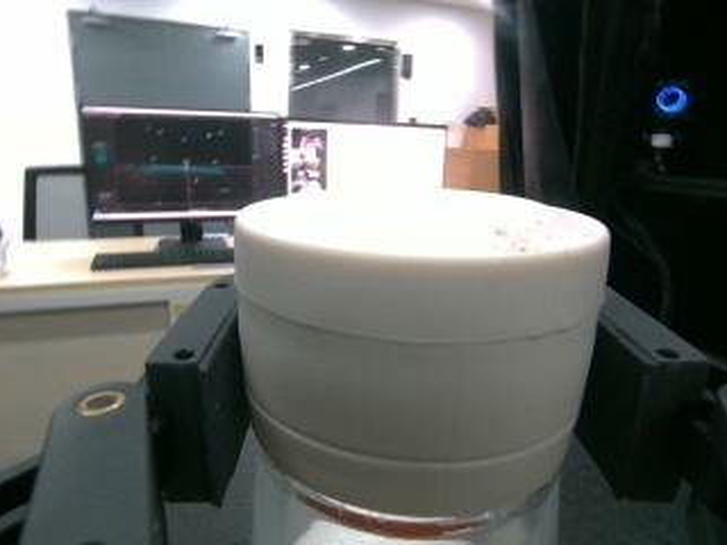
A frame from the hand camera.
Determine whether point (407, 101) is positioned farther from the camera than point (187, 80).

yes

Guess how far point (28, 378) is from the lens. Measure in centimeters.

Point (28, 378) sits about 118 centimeters away.

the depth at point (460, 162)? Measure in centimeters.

398 centimeters, roughly.

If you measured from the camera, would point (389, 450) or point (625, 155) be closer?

Point (389, 450) is nearer.

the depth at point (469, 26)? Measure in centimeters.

433 centimeters, roughly.

